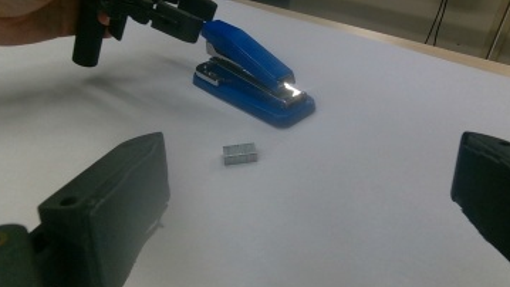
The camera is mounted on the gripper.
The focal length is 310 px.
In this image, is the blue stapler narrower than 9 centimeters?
Yes.
